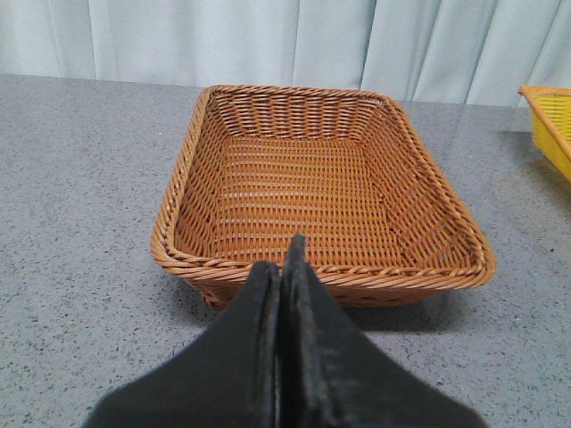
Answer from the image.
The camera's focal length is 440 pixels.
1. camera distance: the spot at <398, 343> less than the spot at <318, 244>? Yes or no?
yes
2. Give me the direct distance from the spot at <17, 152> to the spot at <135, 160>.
About 133 mm.
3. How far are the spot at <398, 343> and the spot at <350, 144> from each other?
That's roughly 300 mm.
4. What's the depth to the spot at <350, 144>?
568 mm.
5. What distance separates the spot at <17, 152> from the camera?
Close to 505 mm.
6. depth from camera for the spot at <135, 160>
The spot at <135, 160> sits about 510 mm away.
